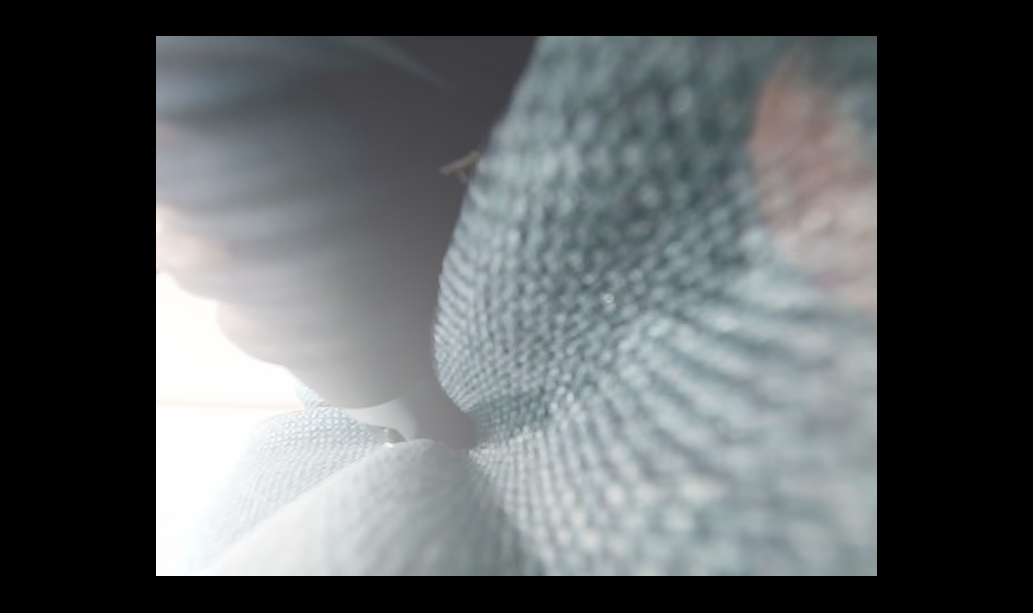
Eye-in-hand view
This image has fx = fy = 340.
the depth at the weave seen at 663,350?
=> Approximately 0.05 m.
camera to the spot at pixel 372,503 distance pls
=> Approximately 0.05 m.
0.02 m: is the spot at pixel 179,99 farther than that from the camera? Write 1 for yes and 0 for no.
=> 1
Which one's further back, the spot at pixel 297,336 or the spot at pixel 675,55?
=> The spot at pixel 297,336.
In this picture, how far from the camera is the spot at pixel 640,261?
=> Approximately 0.05 m.
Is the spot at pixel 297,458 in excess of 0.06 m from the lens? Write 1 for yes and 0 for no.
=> 1
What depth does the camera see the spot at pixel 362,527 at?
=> Approximately 0.05 m.
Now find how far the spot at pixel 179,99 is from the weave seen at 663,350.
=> Approximately 0.07 m.
